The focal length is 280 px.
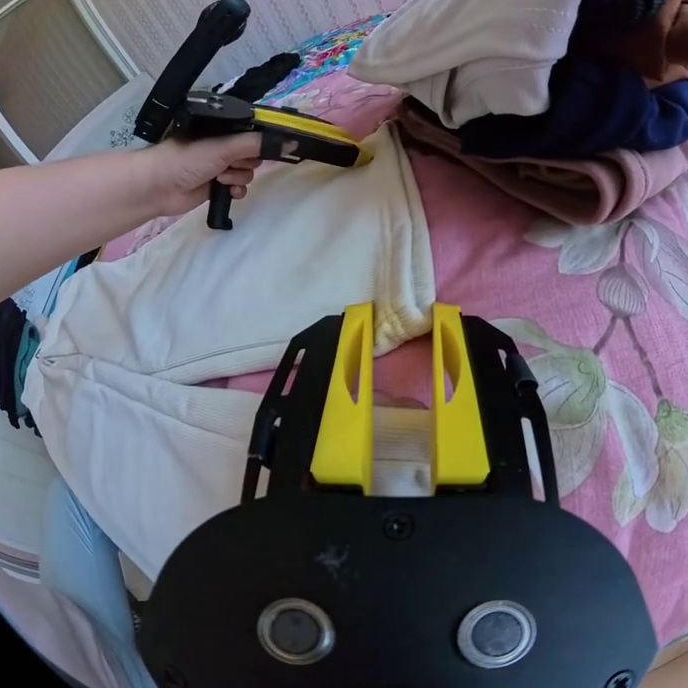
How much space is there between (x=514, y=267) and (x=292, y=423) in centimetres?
13.3

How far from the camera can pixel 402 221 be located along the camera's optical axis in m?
0.160

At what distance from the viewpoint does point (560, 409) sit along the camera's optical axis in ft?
0.322

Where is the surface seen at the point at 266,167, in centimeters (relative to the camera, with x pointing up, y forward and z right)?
(19.2, 27.3, -9.5)

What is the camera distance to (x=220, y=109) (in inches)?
5.61

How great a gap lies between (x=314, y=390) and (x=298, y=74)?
2.831 ft

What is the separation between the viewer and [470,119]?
4.43 inches

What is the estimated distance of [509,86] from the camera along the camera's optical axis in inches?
2.69

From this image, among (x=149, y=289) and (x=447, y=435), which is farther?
(x=149, y=289)

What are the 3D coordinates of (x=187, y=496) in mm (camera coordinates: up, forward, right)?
(-106, 168, -111)

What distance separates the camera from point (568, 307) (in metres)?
0.108

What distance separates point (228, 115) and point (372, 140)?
13.0cm

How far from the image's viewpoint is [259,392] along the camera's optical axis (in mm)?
165

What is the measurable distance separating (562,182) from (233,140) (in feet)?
0.706

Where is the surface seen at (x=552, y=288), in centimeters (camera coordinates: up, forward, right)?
(2.6, 11.5, 10.6)

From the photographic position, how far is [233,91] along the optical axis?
610mm

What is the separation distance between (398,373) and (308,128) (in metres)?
0.189

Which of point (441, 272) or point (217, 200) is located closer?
point (441, 272)

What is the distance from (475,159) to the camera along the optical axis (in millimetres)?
155

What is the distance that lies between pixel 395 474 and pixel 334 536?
0.075 metres

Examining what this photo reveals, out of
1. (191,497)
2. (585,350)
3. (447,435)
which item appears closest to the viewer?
(447,435)

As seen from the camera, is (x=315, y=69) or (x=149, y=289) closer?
(x=149, y=289)

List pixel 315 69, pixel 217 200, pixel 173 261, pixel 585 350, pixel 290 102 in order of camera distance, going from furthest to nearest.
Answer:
pixel 315 69 > pixel 290 102 > pixel 173 261 > pixel 217 200 > pixel 585 350
